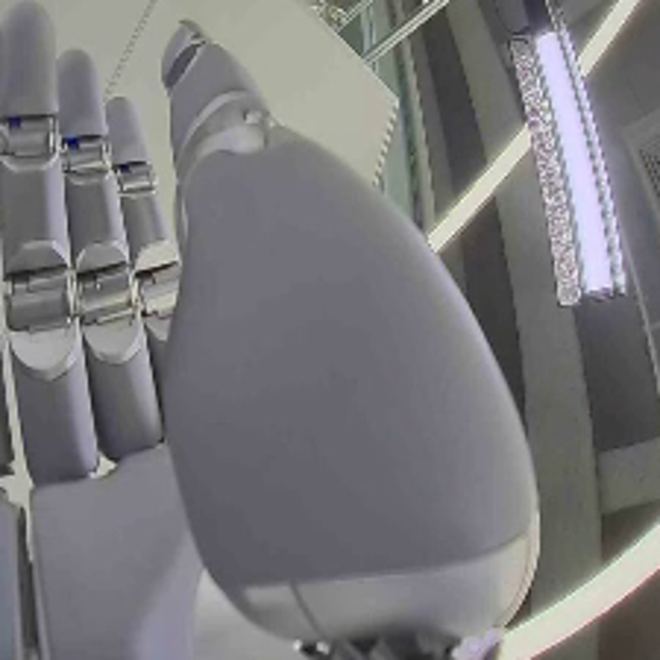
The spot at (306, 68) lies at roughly 1.27 m from the camera.
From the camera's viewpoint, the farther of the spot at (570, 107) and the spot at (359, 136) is the spot at (359, 136).
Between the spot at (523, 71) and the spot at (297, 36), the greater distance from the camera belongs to the spot at (297, 36).
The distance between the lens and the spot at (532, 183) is 2.35 m.
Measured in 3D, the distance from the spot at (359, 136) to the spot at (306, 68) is 0.31 m.
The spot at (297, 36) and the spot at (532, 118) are 0.92 m apart.
